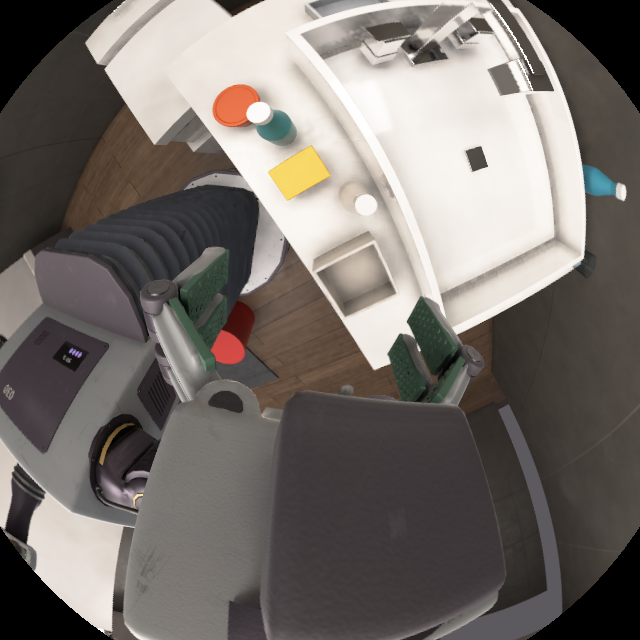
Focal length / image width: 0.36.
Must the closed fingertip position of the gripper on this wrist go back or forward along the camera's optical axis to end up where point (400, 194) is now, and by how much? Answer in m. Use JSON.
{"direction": "forward", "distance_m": 0.128}

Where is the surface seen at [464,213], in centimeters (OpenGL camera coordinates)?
(27.9, 20.6, -35.0)

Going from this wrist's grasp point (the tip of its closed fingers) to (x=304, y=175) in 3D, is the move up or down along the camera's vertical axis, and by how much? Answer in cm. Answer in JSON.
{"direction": "up", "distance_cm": 19.8}

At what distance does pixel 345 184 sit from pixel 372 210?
10.2cm

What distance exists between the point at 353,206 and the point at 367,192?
0.094ft

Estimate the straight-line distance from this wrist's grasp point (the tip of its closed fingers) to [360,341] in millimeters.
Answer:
436

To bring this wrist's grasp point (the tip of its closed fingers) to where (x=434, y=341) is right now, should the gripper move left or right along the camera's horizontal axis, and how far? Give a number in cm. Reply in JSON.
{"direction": "right", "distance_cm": 6.0}

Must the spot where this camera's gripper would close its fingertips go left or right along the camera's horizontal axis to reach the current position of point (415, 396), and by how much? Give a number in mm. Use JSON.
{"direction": "right", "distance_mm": 53}

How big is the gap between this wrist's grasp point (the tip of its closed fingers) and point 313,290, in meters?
1.191

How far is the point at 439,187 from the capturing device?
1.070 feet

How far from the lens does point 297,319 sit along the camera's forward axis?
56.76 inches

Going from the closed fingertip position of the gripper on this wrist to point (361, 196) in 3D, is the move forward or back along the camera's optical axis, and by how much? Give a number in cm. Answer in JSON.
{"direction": "forward", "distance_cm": 10.8}

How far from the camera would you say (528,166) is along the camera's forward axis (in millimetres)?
259

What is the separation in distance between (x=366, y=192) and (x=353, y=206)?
27 mm

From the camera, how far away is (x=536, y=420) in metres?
0.957

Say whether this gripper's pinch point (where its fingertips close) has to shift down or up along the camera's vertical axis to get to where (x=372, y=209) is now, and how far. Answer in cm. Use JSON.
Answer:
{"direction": "up", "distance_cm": 12.8}

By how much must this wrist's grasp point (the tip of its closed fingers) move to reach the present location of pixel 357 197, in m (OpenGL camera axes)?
(0.045, 0.140, -0.111)

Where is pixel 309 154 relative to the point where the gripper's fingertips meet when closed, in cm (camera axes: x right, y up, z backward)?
(-1.4, 22.4, -12.7)

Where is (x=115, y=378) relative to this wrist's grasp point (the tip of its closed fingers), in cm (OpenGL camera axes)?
(-25.7, -8.1, -6.5)

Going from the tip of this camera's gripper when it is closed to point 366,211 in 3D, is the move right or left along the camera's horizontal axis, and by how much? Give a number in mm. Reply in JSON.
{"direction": "right", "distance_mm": 57}
